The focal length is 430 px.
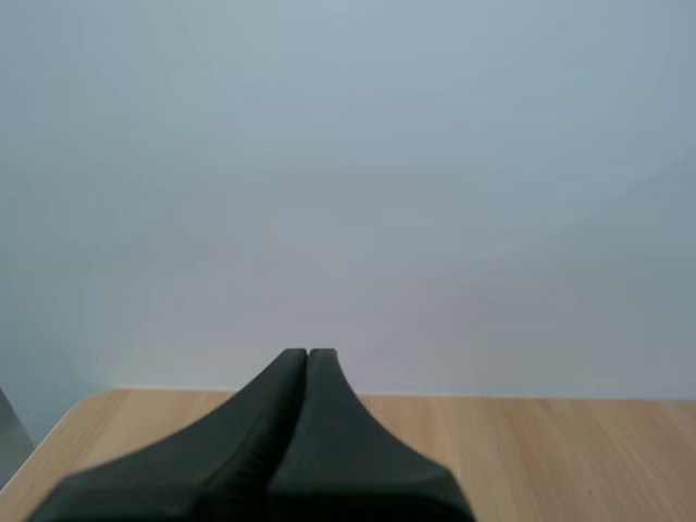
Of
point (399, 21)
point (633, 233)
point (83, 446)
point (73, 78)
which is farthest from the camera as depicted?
point (83, 446)

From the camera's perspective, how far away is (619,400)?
1.612 ft

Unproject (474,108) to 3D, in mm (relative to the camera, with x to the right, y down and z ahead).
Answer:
(99, -127, 352)

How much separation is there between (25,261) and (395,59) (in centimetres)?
42.0

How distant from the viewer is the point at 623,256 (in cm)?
41.2

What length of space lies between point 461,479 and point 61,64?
1.669 feet

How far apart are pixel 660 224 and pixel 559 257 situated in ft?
0.31

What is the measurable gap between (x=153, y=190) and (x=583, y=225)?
0.41 metres

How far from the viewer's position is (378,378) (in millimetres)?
496

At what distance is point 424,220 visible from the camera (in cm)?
40.1

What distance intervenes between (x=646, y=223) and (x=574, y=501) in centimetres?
26.7

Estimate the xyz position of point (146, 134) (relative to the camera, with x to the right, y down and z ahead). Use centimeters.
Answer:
(-18.4, -11.1, 37.0)

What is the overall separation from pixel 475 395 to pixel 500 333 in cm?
9.2

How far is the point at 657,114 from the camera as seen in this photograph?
0.35m

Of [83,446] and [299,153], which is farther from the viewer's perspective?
[83,446]

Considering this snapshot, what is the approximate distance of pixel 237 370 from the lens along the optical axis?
49.8 cm

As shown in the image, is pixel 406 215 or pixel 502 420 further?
pixel 502 420

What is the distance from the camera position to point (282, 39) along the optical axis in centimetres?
33.1

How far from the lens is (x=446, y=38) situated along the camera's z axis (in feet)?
1.08

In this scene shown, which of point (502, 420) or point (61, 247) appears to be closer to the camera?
point (61, 247)

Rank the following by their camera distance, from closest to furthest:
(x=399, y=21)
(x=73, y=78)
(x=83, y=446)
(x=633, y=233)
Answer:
(x=399, y=21) → (x=73, y=78) → (x=633, y=233) → (x=83, y=446)

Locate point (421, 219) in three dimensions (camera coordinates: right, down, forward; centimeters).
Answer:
(6.2, -3.9, 40.1)

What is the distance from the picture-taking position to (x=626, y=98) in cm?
34.5
